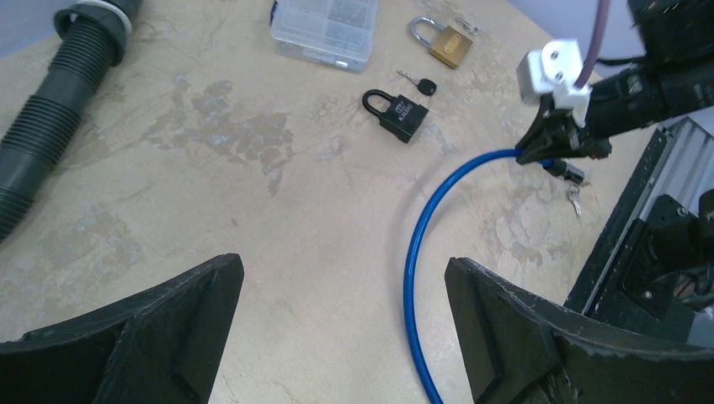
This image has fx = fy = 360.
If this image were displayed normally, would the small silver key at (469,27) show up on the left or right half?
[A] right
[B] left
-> A
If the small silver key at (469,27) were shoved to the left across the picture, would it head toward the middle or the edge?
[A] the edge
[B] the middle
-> B
